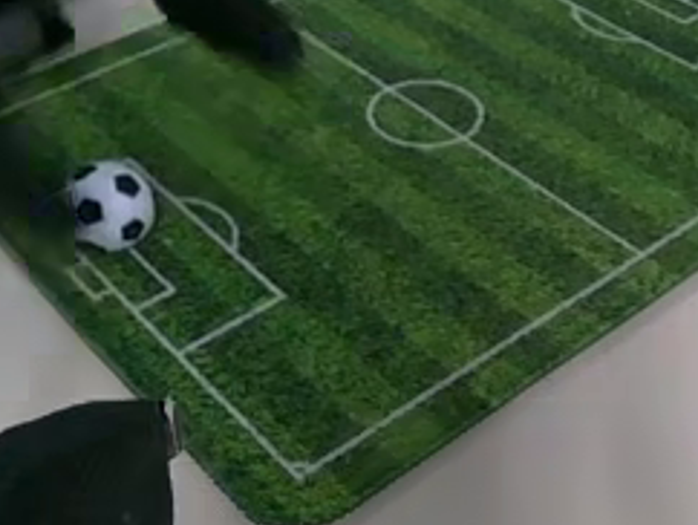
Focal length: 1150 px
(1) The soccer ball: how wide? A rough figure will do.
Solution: 21 mm
